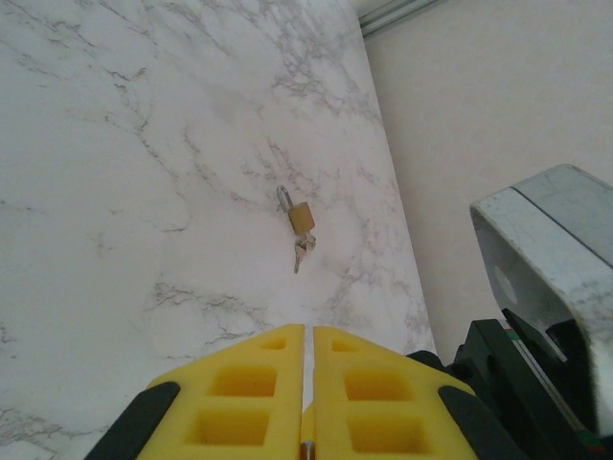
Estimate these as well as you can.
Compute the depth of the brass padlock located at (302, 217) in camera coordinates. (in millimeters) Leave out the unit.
339
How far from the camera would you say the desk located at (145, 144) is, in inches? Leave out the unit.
8.5
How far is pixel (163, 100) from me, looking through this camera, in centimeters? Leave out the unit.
23.7
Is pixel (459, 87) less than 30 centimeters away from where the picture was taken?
No.
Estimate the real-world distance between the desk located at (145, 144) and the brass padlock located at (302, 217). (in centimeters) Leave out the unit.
15.7
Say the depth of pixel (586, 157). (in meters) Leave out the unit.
0.598
